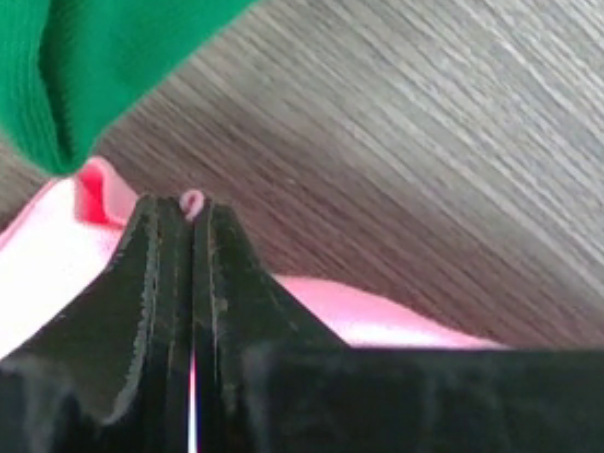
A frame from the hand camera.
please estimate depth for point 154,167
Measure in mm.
around 193 millimetres

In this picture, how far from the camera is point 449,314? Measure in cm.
around 22.9 centimetres

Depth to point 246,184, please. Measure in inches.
around 7.9 inches

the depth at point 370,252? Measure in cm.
around 21.5 centimetres

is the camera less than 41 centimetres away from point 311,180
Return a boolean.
true

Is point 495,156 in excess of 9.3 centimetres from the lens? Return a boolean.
true

